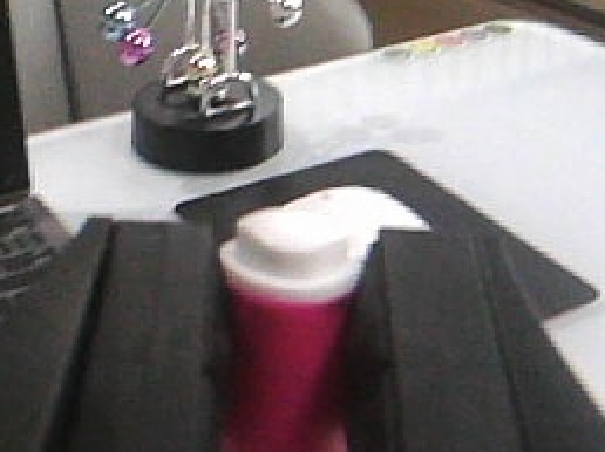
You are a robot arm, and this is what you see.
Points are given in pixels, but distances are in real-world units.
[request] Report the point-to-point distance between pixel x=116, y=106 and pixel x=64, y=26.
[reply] 8cm
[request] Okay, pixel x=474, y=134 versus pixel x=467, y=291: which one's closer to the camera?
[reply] pixel x=467, y=291
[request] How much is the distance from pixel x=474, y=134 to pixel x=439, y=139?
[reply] 3cm
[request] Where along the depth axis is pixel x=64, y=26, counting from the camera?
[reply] 99cm
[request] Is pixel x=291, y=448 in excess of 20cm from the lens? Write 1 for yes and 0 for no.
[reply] 0
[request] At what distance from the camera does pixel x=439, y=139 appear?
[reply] 81cm
